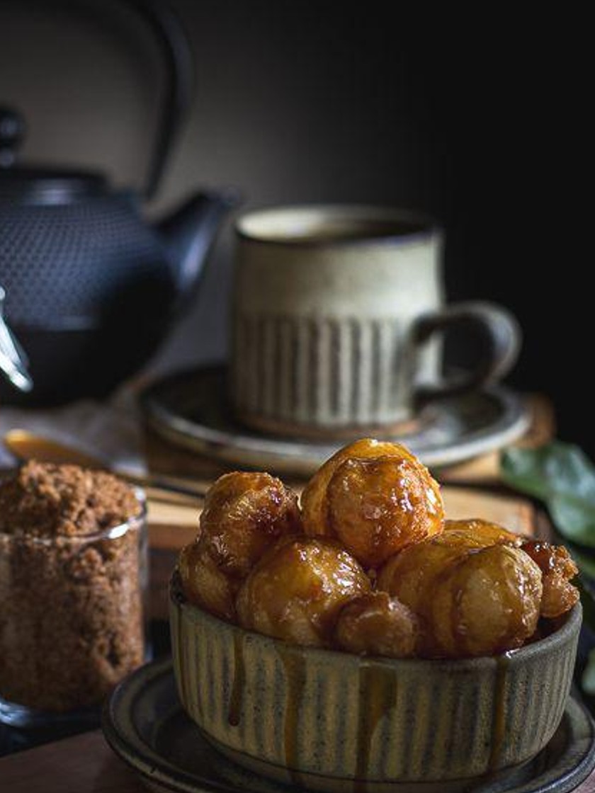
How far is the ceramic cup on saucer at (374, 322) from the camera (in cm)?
88.2
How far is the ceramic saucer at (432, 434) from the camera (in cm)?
89.6
